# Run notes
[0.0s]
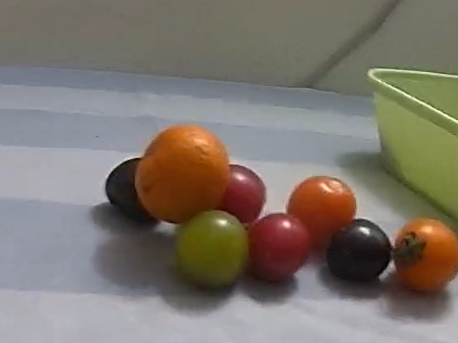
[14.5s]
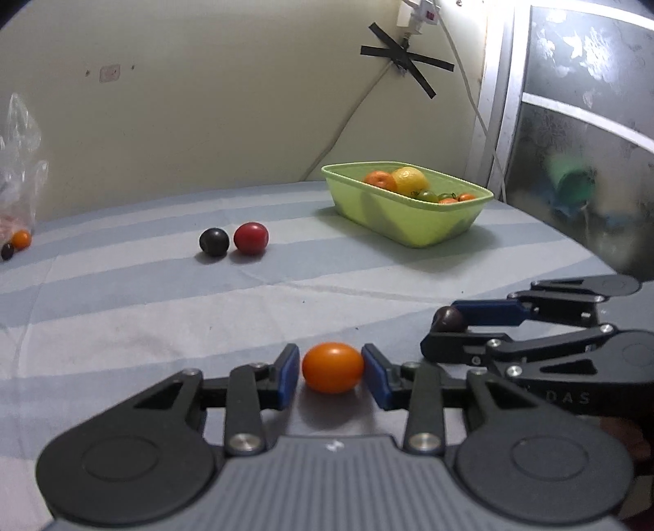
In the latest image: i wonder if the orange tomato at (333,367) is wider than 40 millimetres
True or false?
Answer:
False.
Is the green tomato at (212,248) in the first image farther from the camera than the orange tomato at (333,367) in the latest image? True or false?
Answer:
True.
